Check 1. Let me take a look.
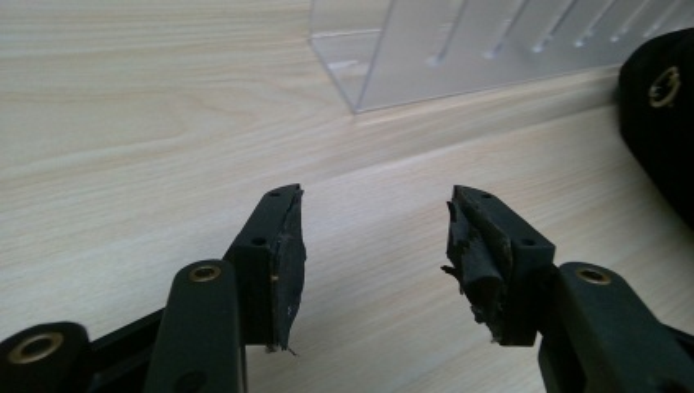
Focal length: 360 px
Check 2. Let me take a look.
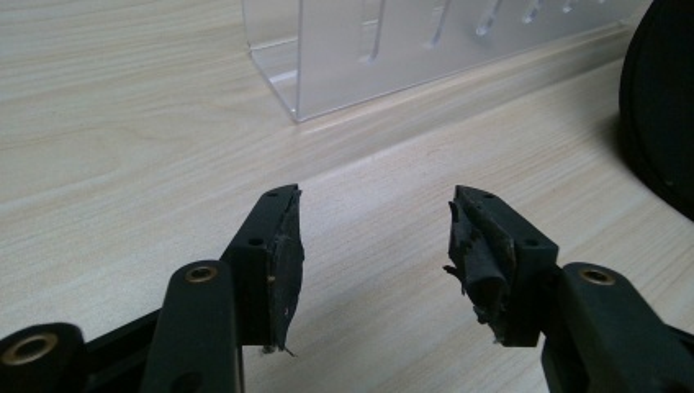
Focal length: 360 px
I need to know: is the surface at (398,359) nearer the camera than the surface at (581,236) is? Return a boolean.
True

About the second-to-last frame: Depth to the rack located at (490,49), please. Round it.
Close to 18 centimeters.

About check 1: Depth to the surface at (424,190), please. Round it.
The camera is 17 centimeters from the surface at (424,190).

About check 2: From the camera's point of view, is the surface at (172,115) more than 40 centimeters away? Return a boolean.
False

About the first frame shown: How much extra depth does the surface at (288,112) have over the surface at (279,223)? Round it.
It's 9 centimeters farther away.

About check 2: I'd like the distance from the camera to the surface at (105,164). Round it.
Maybe 15 centimeters.

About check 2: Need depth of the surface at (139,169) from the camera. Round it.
About 15 centimeters from the camera.

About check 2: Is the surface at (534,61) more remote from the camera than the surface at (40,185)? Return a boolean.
True

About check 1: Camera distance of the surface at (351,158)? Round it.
I'd estimate 17 centimeters.

